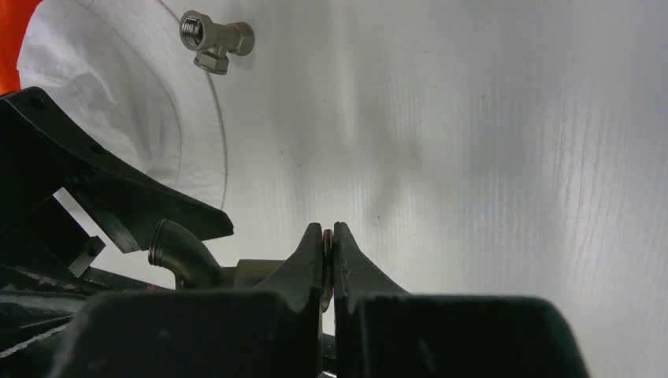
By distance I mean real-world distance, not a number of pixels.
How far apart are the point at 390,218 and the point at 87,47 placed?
29.8 cm

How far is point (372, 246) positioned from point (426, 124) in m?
0.104

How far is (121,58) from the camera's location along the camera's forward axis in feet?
1.011

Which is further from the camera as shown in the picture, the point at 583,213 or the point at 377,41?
the point at 377,41

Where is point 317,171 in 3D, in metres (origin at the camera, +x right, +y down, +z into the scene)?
(-0.012, -0.015, 0.278)

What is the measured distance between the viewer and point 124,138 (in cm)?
30.0

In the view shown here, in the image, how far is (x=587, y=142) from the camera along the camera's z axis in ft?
0.618

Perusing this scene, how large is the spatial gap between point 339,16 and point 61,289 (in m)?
0.221

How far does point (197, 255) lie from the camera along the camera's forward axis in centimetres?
14.4

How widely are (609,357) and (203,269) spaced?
9.72 inches

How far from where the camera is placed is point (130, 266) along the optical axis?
0.461 m

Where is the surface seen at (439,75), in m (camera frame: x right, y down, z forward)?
(0.068, -0.073, 0.216)

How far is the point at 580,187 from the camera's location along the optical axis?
195 millimetres

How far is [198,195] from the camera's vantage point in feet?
1.115

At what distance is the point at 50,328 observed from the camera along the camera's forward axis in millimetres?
130

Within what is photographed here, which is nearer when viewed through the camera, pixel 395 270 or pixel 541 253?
pixel 541 253

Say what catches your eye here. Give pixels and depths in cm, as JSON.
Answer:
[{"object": "white cloth", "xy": [102, 79], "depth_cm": 29.2}, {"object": "faucet", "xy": [184, 256], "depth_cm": 14.1}, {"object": "threaded tee fitting", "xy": [217, 37], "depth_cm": 24.6}]

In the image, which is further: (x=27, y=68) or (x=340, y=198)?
(x=27, y=68)
